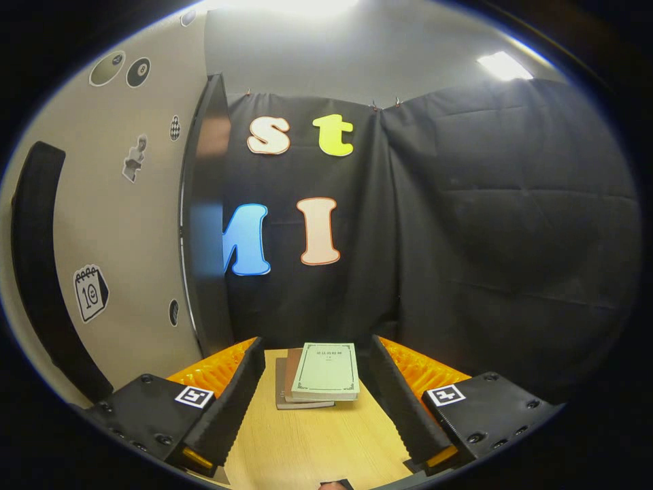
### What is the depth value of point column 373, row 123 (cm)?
88.5

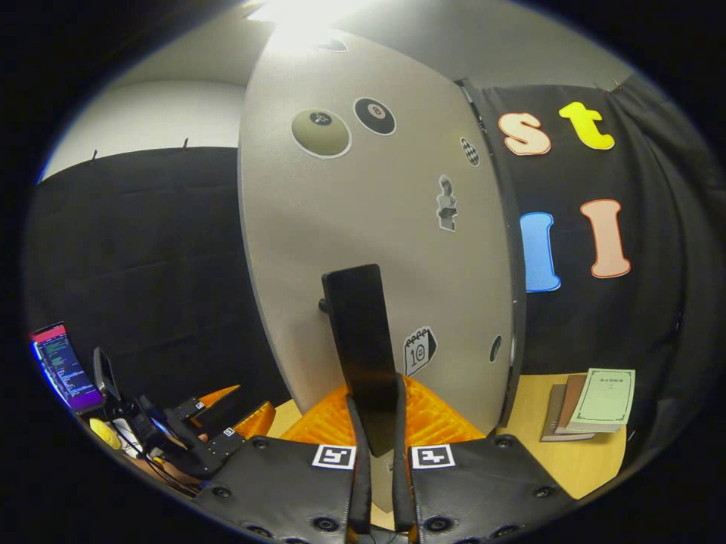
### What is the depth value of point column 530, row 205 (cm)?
63.2

